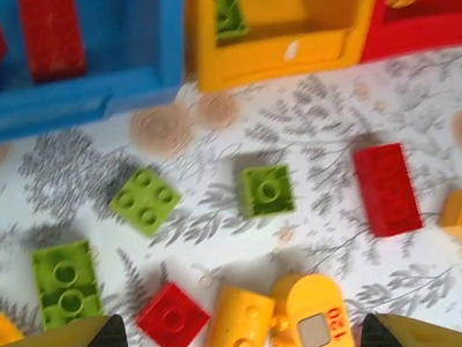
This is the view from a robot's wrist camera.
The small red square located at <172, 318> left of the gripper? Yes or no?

Yes.

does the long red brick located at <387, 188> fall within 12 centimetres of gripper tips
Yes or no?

No.

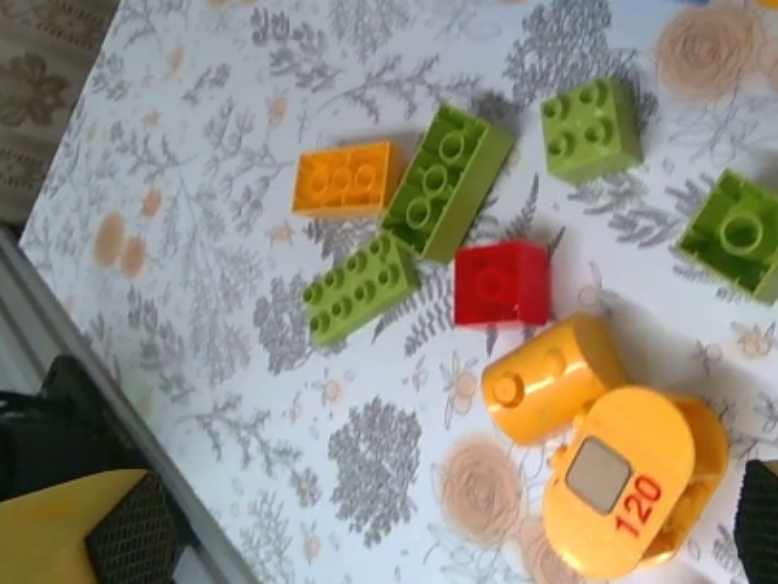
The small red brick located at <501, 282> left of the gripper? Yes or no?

No.

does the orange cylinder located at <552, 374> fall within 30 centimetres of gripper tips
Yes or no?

Yes.

